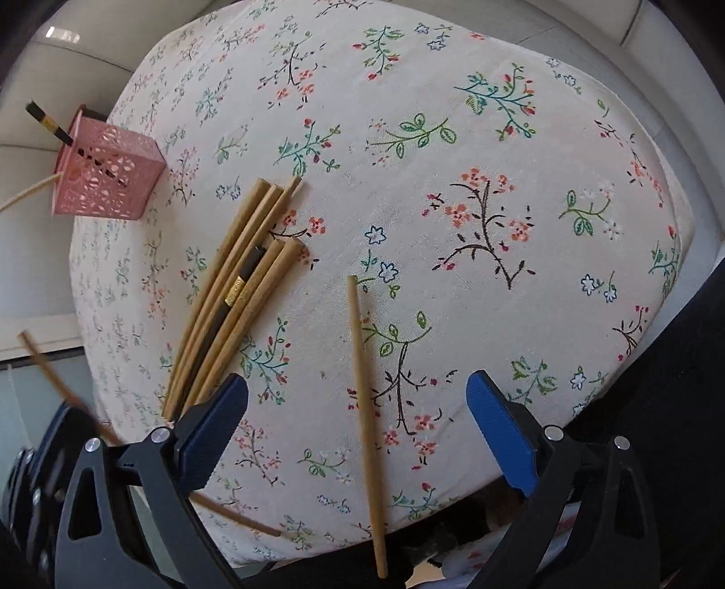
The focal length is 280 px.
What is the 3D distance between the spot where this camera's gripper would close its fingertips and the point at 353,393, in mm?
17

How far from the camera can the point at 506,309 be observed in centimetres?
11.3

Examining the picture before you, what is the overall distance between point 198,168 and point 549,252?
0.233 meters

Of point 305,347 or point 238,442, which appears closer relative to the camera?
point 305,347

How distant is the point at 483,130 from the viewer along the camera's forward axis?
10.8 cm

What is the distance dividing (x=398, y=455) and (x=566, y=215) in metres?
0.149

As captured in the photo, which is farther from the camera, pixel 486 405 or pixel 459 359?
pixel 459 359

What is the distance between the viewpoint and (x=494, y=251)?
0.113 metres

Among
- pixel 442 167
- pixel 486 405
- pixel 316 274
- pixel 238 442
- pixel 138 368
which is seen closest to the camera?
pixel 486 405

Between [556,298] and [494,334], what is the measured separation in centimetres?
3.5

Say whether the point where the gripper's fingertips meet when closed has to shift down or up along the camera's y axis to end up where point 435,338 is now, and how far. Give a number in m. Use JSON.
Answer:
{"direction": "up", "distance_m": 0.019}

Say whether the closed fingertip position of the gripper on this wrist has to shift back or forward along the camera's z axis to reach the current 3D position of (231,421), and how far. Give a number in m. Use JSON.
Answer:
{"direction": "back", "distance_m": 0.035}

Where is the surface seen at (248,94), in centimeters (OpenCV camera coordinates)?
(-8.1, -15.1, 15.3)

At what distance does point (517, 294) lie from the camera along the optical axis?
111 millimetres

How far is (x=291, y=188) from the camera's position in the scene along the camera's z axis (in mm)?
141

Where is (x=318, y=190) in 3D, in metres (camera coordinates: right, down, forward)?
(-0.021, -0.057, 0.139)

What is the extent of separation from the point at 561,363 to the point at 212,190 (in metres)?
0.233

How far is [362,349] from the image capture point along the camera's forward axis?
0.137 m

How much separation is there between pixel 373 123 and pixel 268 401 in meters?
0.172

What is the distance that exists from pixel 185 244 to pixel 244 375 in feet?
0.352

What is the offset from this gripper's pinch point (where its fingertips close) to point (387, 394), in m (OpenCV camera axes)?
(0.014, 0.011, 0.005)

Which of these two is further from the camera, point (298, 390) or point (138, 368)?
point (138, 368)

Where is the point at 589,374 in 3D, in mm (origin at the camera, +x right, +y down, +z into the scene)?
(115, 37, 99)

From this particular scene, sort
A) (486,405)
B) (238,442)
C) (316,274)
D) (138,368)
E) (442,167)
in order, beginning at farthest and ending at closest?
1. (138,368)
2. (238,442)
3. (316,274)
4. (442,167)
5. (486,405)

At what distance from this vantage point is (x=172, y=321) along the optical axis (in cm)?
19.0

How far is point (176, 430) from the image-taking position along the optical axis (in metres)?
0.068

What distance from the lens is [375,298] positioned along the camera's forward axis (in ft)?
0.438
